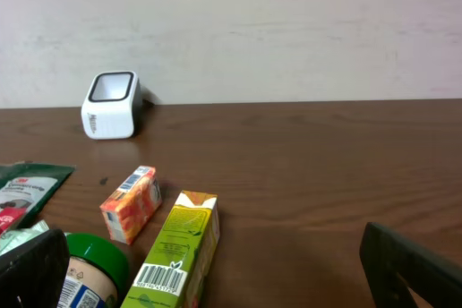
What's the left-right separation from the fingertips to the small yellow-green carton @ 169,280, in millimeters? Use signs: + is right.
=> -28
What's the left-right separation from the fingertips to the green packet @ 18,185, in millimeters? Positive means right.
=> -256
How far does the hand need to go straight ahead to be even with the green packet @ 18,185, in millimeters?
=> 253
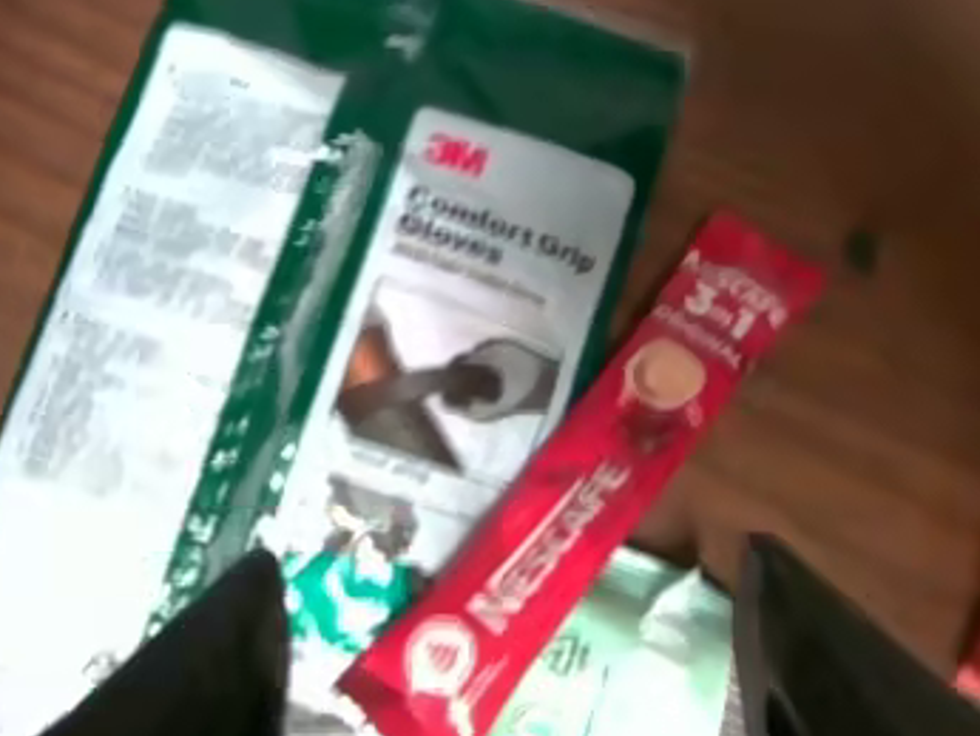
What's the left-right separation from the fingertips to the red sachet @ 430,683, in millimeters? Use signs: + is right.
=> -14
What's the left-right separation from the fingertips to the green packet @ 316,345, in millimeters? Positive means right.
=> -43
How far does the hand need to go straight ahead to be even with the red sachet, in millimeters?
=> 74
